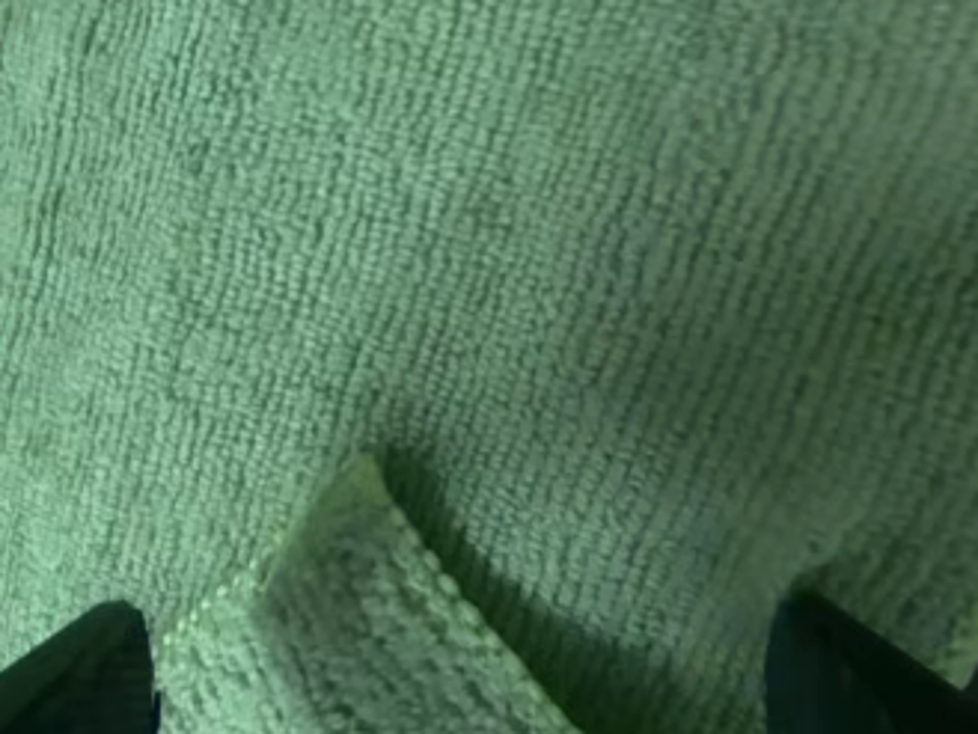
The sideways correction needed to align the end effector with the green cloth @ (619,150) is 0.7 in to the right.
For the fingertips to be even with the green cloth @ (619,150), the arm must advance 0.9 in.
